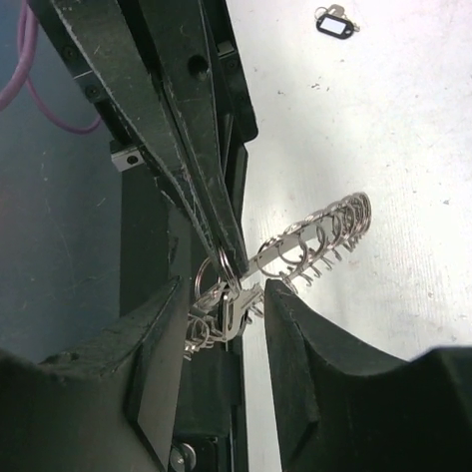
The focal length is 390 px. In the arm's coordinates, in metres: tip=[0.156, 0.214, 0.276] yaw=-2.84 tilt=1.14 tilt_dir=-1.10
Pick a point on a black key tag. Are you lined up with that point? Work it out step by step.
Black key tag: at (331, 22)
Spot straight below the gripper: (239, 292)
Gap right in the image ≈ 0.032 m
Gap up in the image ≈ 0.353 m
Image right, in the arm's axes = (cos(yaw), sin(yaw)) = (cos(-2.84), sin(-2.84)) = (-0.955, -0.297)
Image up, in the arm's axes = (-sin(yaw), cos(yaw)) = (0.297, -0.955)
Move = gap right × image right + gap up × image up = 0.032 × (-0.955, -0.297) + 0.353 × (0.297, -0.955) = (0.074, -0.347) m
New position = tip + move = (0.156, 0.214) + (0.074, -0.347) = (0.230, -0.133) m
Distance to move = √(0.074² + (-0.347)²) = 0.355 m
Lined up (within 0.02 m)? 0.355 ≥ 0.02, so no
